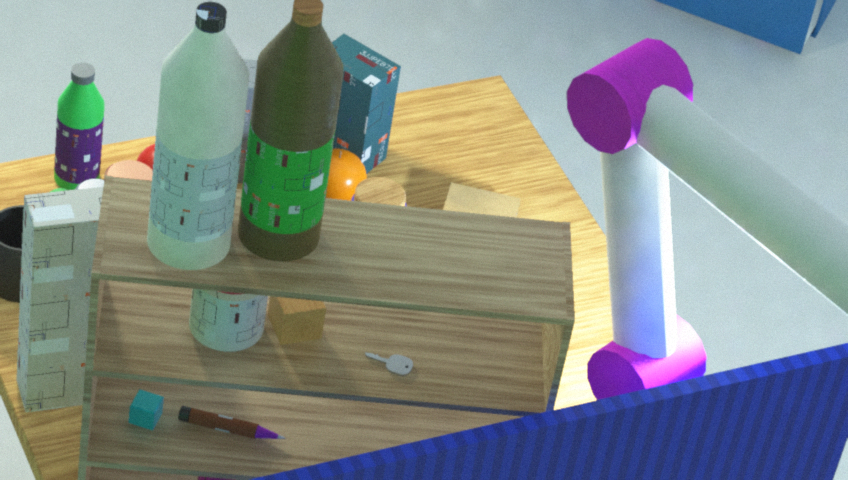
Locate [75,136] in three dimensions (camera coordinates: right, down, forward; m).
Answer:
(-0.448, -0.133, 3.486)

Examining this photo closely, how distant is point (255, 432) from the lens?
3.056m

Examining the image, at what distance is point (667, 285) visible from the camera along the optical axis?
309.7 centimetres

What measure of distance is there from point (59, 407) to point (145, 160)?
40.3 cm

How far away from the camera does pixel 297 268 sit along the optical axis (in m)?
2.859

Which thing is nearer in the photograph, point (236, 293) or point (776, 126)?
point (236, 293)

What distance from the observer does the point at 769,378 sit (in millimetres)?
3009

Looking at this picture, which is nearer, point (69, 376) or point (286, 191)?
point (286, 191)

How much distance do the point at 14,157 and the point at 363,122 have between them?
1.242 metres

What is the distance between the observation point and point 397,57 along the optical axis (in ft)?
16.355

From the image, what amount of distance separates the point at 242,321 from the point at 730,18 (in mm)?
2417

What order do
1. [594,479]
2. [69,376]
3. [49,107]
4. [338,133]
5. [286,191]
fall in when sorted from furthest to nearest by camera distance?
[49,107] → [338,133] → [69,376] → [594,479] → [286,191]

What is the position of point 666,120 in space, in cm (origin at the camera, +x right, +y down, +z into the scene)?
(26.3, -13.0, 293.8)

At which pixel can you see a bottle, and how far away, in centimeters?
(79, 129), 347.8 centimeters

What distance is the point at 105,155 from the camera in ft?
11.851

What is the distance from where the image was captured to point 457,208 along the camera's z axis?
3568 mm

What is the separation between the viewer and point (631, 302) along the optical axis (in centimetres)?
309.5

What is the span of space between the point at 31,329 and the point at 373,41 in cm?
194.2
